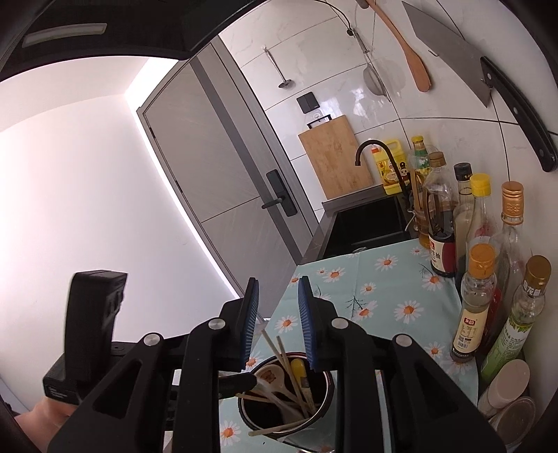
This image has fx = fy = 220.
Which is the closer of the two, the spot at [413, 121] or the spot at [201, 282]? The spot at [413, 121].
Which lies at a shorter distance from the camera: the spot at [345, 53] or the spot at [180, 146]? The spot at [345, 53].
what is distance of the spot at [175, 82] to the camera Approximately 1.069 m.
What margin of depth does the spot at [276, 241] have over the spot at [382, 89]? Approximately 0.775 m.
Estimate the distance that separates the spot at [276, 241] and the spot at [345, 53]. Approximately 1.180 m.
